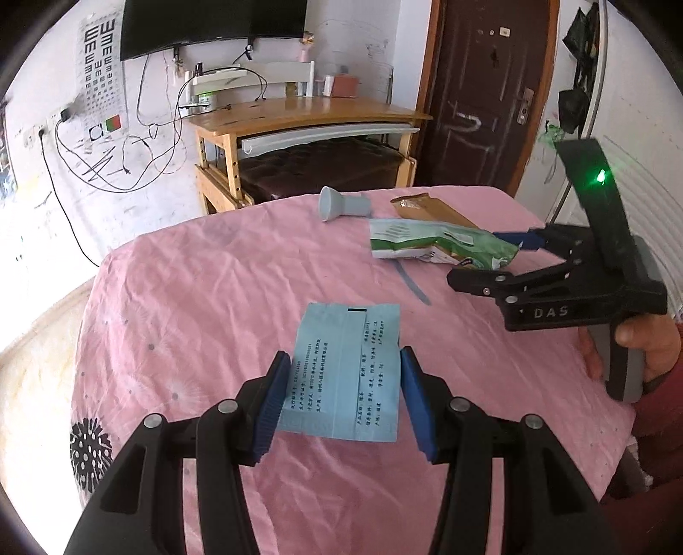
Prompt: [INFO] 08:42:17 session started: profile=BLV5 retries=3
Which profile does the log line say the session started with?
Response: The session started with profile BLV5.

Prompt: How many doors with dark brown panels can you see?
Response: There is one dark brown door.

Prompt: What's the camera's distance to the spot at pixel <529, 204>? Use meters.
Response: Roughly 1.294 metres.

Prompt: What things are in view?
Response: I can see a light blue packet, a green and white packet, a brown packet, a grey-blue cup, a pink cover, a hand-held black gripper, a wooden desk, a dark screen, cables, a wall chart and a brown door.

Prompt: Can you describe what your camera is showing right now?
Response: My gripper's jaws are around a light blue packet with printed text above a pink-covered surface, while a hand on the right holds another black gripper near a green and white packet, with a wooden desk and a brown door behind.

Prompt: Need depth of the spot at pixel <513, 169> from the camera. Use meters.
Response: Roughly 1.301 metres.

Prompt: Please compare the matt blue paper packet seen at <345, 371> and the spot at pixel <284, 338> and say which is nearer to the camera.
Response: The matt blue paper packet seen at <345, 371>.

